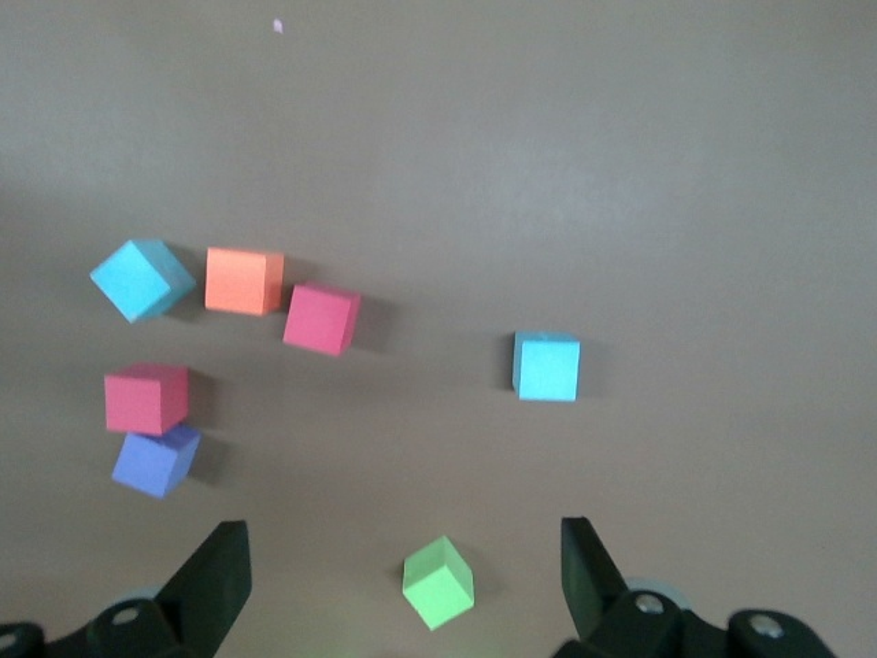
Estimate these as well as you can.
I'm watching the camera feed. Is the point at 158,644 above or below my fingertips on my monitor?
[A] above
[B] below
B
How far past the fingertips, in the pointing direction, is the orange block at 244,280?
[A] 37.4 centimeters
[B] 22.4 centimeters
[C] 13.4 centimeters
A
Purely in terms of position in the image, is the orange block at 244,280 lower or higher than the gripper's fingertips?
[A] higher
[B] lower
A
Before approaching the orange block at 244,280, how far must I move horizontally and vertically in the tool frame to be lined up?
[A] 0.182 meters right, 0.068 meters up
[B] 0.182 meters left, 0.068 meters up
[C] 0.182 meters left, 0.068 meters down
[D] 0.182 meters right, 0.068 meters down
B
